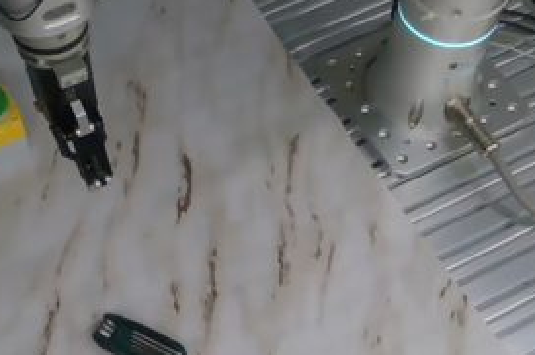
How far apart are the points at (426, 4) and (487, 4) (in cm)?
6.8
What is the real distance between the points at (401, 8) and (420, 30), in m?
0.04
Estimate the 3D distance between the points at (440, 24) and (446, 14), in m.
0.02
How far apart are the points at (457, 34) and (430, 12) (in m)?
0.04
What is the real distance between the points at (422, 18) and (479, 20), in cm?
6.5
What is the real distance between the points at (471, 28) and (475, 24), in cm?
0.7
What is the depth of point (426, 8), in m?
1.06
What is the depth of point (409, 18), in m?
1.09
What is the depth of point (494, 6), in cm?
105.1
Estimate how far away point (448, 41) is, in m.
1.08
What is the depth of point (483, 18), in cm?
105.8
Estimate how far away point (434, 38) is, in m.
1.09
